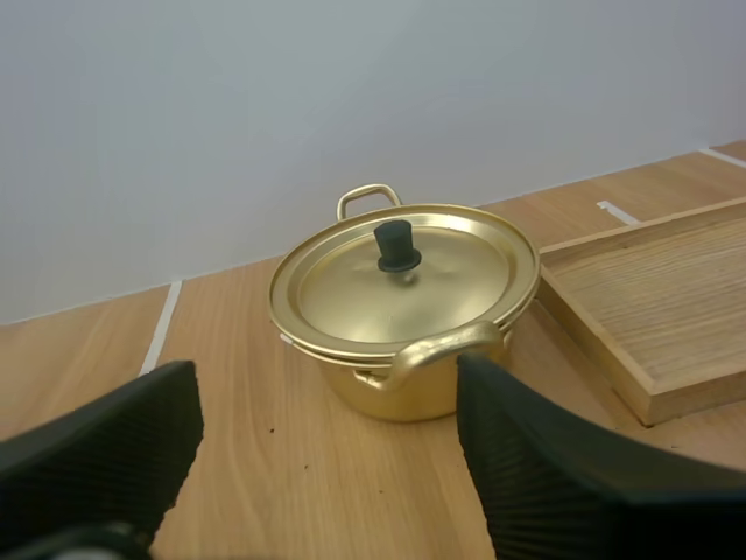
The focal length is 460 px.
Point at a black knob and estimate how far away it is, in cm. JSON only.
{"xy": [400, 257], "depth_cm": 27.9}
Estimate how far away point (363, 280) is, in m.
0.285
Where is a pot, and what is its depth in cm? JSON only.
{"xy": [400, 288], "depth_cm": 27.0}
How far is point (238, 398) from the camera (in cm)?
32.3
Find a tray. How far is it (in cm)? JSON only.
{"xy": [648, 296], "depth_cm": 32.2}
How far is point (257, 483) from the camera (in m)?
0.260
